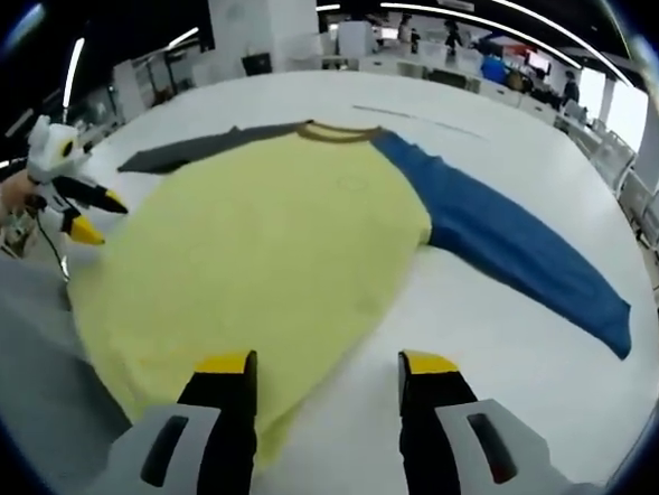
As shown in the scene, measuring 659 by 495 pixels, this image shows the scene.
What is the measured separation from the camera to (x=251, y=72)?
182.4cm

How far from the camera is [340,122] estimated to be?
365 mm

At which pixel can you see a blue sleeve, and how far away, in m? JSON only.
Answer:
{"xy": [510, 244], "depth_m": 0.169}

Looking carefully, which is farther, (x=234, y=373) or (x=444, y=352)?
(x=444, y=352)

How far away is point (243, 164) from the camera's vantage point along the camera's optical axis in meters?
0.282

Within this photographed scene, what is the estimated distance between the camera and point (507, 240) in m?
0.173

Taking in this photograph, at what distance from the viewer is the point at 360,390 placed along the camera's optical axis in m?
0.114

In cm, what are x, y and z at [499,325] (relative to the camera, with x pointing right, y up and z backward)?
(11.9, -5.4, -12.8)

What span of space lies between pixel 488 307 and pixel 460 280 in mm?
30

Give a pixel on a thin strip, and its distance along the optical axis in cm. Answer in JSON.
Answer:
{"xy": [393, 112], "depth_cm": 40.2}

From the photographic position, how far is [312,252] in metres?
0.176

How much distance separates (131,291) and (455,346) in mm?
264

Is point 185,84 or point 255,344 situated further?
point 185,84

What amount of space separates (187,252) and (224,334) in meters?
0.095

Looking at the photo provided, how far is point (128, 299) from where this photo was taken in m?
0.153

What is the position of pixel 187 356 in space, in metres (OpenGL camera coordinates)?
(-0.092, -0.070, -0.121)

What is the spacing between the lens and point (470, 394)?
6.3 cm

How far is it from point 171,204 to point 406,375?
29.3cm

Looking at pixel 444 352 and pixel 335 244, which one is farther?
pixel 335 244
